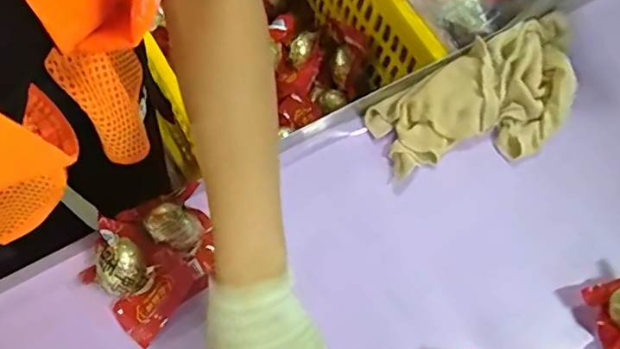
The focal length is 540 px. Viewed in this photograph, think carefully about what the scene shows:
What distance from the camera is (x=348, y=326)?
0.61 meters

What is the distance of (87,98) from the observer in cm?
41.5

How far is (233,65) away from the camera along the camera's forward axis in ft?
1.17

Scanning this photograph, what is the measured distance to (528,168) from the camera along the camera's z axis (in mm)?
754

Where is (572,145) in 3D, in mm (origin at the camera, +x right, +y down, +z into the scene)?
(312, -31, 722)

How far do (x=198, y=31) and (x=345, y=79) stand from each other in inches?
18.28

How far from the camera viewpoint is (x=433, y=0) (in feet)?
2.16

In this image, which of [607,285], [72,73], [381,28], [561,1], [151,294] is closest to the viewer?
[72,73]

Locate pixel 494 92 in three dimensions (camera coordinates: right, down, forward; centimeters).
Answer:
(18.7, -8.3, 61.4)

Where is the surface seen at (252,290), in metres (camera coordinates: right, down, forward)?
(-0.042, 0.082, 0.376)

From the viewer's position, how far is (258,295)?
1.234 feet

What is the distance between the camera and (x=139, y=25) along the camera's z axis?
12.08 inches

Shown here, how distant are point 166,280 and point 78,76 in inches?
7.92

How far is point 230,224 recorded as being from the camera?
0.38 meters

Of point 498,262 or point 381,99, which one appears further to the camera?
point 498,262

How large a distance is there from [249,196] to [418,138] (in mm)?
278

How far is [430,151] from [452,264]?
23.5cm

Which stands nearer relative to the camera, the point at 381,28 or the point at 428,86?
the point at 428,86

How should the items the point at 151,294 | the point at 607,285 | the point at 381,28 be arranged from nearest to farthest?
the point at 151,294, the point at 607,285, the point at 381,28

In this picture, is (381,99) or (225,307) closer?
(225,307)

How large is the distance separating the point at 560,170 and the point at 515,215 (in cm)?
7.5

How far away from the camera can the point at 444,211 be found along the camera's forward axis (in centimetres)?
79.9

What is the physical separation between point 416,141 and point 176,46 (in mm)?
309
